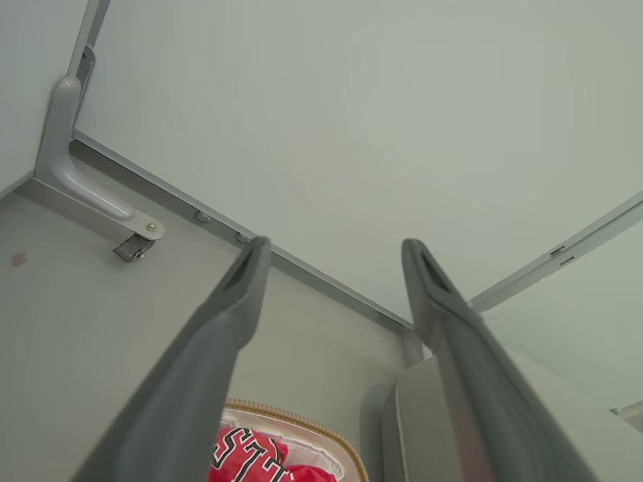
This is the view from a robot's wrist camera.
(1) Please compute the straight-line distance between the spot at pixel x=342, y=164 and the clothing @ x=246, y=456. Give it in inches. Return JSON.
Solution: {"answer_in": 18.6}
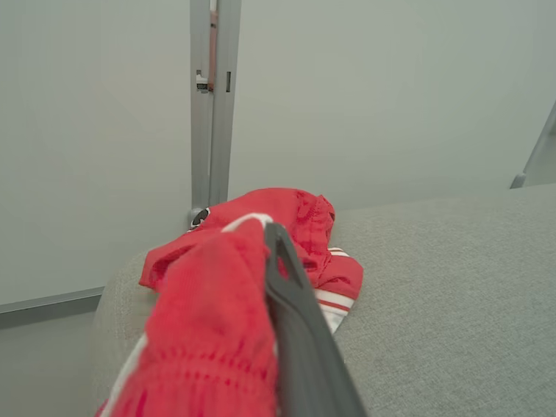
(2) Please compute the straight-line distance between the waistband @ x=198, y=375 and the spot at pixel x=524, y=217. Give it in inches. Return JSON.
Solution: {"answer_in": 23.7}
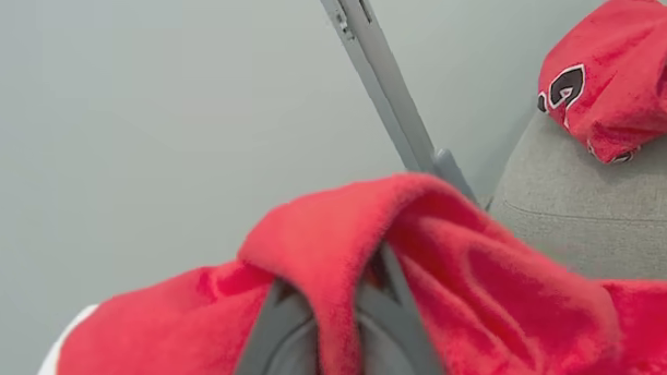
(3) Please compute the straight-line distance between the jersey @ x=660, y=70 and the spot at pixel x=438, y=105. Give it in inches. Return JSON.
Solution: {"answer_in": 18.3}
